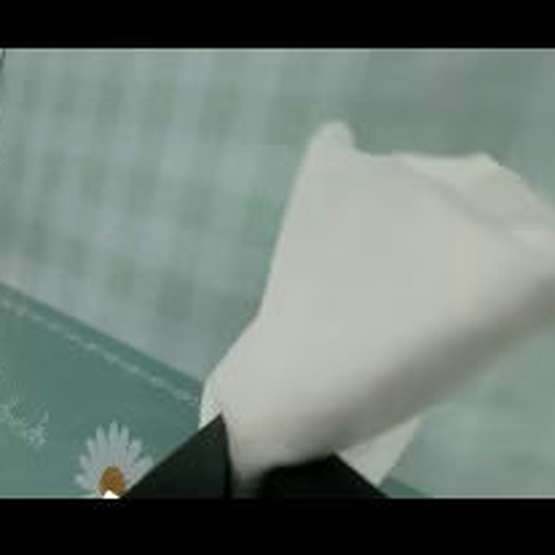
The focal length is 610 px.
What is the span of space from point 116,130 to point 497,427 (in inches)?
17.48

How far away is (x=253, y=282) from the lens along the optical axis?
50.2 centimetres

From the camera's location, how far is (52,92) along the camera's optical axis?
0.69m

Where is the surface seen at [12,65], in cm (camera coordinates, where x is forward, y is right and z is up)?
(74.0, -32.0, 25.5)

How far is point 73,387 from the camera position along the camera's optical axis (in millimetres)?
640

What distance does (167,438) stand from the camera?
0.55 metres

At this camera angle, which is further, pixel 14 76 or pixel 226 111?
pixel 14 76

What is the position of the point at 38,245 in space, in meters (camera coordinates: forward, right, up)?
(0.690, -0.272, 0.037)

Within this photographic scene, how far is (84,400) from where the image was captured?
629 millimetres

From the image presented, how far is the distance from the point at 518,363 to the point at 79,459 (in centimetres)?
45.0

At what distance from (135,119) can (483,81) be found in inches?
13.13

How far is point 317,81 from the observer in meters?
0.47

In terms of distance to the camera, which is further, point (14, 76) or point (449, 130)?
point (14, 76)

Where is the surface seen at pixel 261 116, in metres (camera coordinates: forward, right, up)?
(0.501, -0.013, 0.129)

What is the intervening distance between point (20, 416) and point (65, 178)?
280mm

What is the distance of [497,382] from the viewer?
38.9 cm

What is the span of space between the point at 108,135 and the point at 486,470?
1.519 ft

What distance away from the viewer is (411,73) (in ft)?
1.39

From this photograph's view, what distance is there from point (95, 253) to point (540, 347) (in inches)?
17.06

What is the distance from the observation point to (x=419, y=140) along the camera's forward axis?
1.379ft
